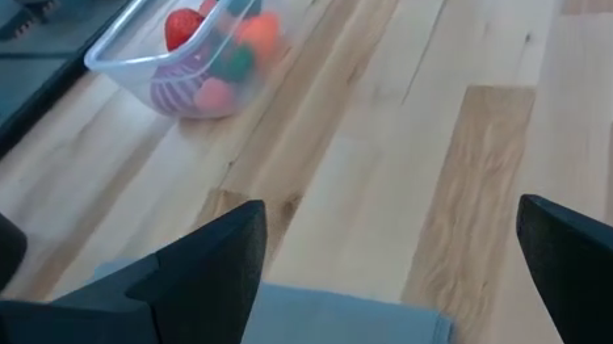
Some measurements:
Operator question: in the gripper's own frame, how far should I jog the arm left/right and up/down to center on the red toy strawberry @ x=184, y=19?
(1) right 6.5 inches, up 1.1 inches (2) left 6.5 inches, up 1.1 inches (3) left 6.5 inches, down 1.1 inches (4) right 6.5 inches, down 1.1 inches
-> (2)
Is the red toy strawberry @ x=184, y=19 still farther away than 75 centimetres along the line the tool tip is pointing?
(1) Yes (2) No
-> (2)
